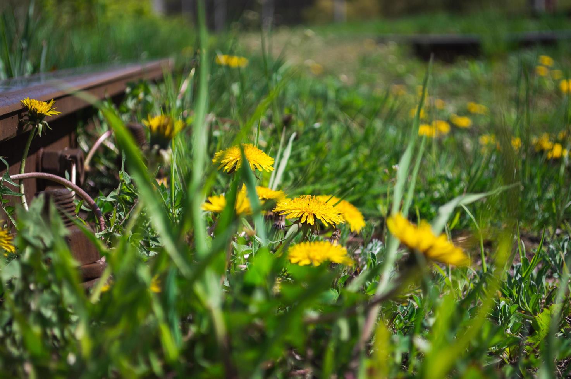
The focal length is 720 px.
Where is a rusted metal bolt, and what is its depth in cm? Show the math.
Location: (74, 233)
Edges: (53, 189), (96, 277)
Size in the image = sqrt((96 - 53)^2 + (277 - 189)^2) = 98 px
Real size: about 9.0 cm
Distance = focal length * real size / size in the image = 720 * 9.0 / 98 = 66.1 cm
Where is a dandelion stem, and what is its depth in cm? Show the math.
Location: (24, 166)
Edges: (24, 209), (32, 126)
Size in the image = sqrt((32 - 24)^2 + (209 - 126)^2) = 83 px
Real size: about 8.4 cm
Distance = focal length * real size / size in the image = 720 * 8.4 / 83 = 72.9 cm
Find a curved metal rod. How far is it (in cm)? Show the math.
Location: (68, 186)
Edges: (11, 175), (104, 219)
Size in the image = sqrt((104 - 11)^2 + (219 - 175)^2) = 103 px
Real size: about 10.1 cm
Distance = focal length * real size / size in the image = 720 * 10.1 / 103 = 70.6 cm
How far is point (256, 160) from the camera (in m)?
0.72
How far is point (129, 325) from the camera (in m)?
0.52
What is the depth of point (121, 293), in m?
0.53
